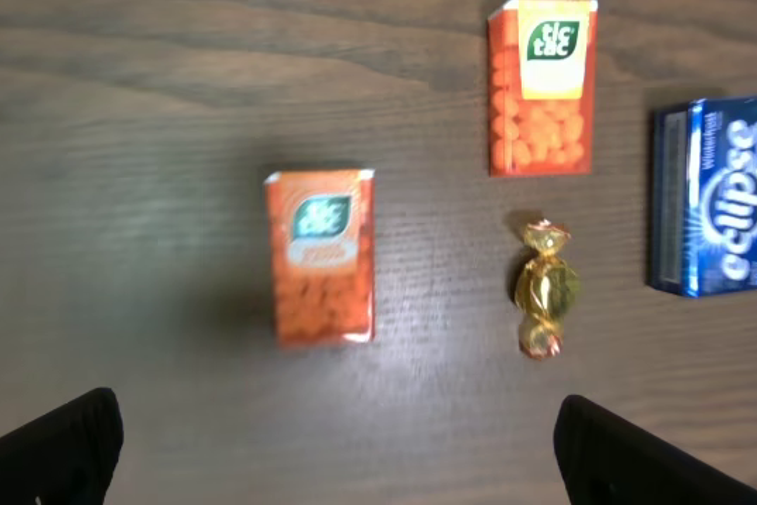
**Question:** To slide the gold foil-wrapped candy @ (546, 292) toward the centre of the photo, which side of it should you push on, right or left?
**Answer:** Right.

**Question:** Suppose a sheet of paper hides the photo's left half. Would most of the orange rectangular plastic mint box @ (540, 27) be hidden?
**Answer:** No.

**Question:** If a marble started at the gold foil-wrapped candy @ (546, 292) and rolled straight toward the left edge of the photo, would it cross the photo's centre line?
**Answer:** Yes.

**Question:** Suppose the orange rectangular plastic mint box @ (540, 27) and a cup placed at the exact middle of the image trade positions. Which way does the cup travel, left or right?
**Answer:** Right.

